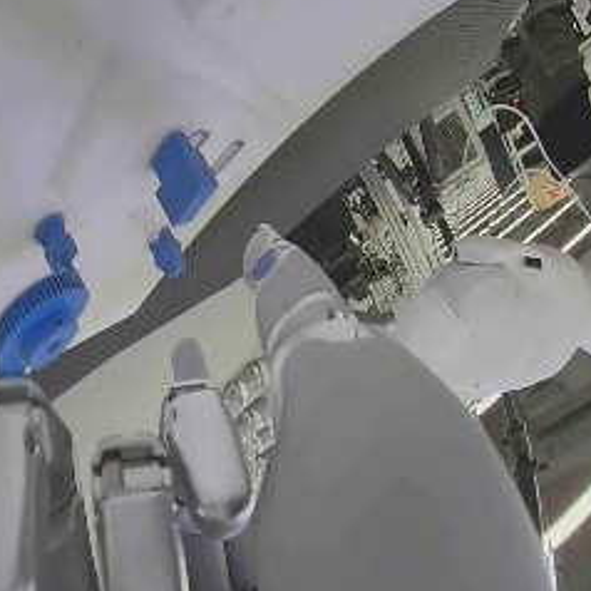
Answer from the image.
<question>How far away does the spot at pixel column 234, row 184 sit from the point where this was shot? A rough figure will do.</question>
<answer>26cm.</answer>
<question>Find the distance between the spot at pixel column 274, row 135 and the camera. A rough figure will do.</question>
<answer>22cm.</answer>
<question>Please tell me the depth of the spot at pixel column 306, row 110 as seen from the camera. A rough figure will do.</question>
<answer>22cm.</answer>
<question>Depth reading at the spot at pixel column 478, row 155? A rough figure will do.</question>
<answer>253cm.</answer>
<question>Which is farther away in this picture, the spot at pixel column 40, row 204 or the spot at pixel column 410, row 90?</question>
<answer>The spot at pixel column 410, row 90.</answer>
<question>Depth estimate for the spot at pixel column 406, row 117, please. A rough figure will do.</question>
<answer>46cm.</answer>
